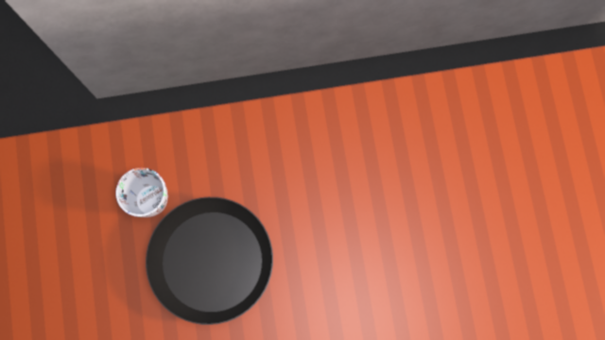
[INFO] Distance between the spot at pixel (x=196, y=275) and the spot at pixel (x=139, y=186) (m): 0.115
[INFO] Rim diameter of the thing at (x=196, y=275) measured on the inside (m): 0.131
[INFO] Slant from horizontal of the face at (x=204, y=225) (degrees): 0
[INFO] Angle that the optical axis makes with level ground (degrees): 78
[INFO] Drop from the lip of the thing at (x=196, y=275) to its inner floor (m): 0.023
